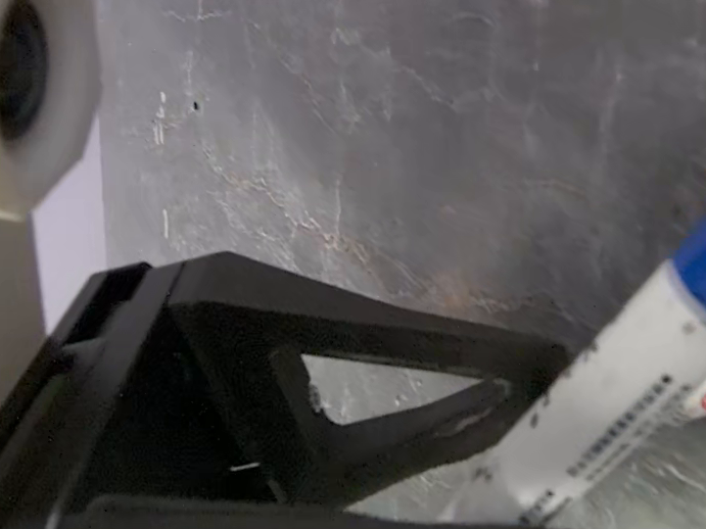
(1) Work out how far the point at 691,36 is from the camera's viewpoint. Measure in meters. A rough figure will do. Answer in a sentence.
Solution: Along the camera's viewing axis, the point at 691,36 is 0.11 m out.
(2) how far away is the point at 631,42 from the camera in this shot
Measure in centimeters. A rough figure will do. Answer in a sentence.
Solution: Looking through the camera, the point at 631,42 is about 12 cm away.
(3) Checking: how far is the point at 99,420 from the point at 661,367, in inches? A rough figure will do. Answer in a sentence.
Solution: The distance from the point at 99,420 to the point at 661,367 is 3 in.
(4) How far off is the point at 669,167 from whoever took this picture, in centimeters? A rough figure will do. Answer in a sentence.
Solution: Measured from the camera, the point at 669,167 is 11 cm away.
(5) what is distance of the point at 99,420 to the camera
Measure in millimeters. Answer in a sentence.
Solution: Measured from the camera, the point at 99,420 is 119 mm away.
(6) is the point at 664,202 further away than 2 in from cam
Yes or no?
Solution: Yes
